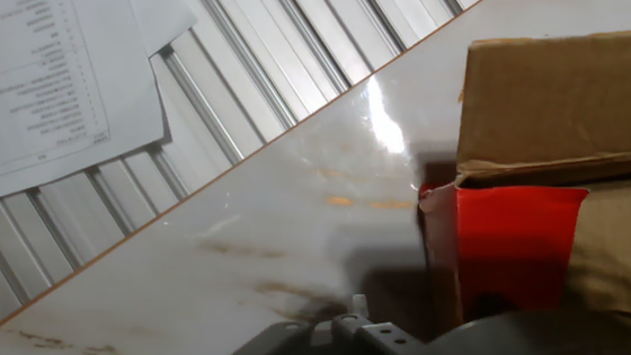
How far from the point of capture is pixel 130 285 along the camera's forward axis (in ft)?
1.175

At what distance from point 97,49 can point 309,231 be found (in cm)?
19.4

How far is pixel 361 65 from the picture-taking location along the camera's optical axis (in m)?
0.348

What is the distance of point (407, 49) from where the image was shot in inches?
13.59

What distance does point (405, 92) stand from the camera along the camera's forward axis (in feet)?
1.126

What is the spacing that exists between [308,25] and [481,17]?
0.383 feet

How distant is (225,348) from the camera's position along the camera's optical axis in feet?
1.149

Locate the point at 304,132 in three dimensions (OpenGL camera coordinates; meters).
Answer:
(-0.007, 0.031, -0.349)

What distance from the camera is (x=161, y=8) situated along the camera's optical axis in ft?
1.183

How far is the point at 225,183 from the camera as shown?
1.161ft

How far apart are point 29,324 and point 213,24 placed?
0.802 ft

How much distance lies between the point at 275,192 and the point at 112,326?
0.479 ft

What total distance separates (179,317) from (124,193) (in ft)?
0.309

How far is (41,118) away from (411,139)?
257 mm

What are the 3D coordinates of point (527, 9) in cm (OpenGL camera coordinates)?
(14.1, 11.1, -33.5)

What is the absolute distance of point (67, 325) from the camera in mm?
362

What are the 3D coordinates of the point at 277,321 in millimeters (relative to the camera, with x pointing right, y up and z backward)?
(-26, -98, -347)

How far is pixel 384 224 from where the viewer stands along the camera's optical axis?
0.343 m
